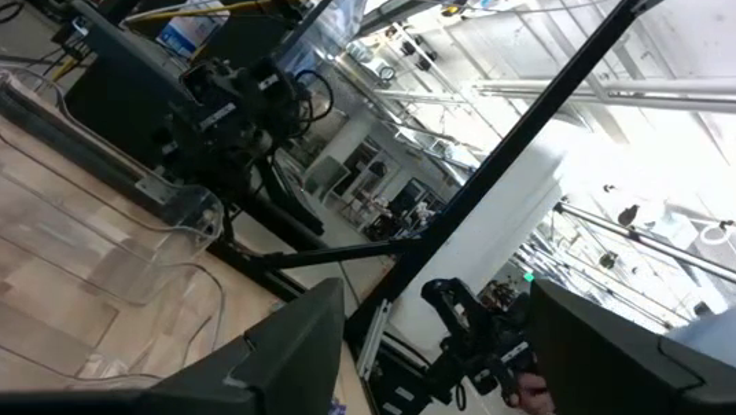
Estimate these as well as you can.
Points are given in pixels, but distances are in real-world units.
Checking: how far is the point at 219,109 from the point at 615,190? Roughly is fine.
About 2.8 m.
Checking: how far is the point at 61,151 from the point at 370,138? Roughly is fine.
About 3.0 m.
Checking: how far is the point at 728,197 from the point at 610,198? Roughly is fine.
About 0.6 m.
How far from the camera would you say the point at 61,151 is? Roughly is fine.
About 0.5 m.
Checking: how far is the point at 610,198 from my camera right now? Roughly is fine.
About 2.7 m.
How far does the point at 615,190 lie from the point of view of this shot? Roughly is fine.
About 2.7 m.
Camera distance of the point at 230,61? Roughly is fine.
About 1.0 m.
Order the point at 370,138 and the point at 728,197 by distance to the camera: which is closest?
The point at 728,197.
